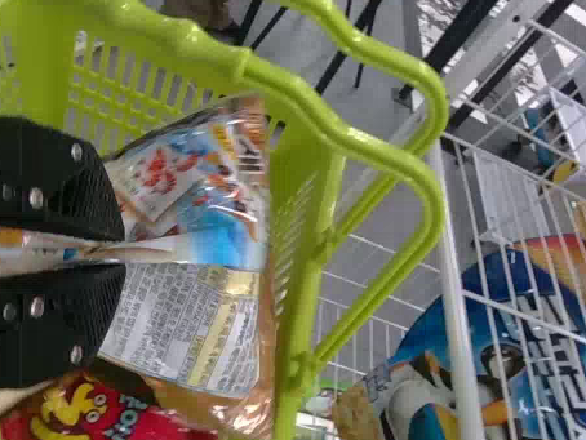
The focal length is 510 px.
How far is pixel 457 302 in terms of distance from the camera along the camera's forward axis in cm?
29.7

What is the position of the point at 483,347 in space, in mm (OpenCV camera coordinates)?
(165, 111, 434)

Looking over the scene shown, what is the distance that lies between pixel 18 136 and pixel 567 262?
0.437m

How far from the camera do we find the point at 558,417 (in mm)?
369

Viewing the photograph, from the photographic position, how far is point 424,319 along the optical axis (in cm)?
51.1

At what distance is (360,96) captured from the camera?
232.0 centimetres

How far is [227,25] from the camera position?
200.3 cm

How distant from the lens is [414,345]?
49.8cm

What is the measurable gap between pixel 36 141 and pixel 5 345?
0.176 feet

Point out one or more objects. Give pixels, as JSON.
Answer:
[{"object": "beige-and-blue bag", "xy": [187, 330]}]

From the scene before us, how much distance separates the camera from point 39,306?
132 mm

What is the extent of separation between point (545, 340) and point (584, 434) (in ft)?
0.248

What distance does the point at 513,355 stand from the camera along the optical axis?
0.416m

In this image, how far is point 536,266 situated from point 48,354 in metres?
0.411

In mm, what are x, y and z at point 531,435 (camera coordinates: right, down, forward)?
(181, 164, 374)
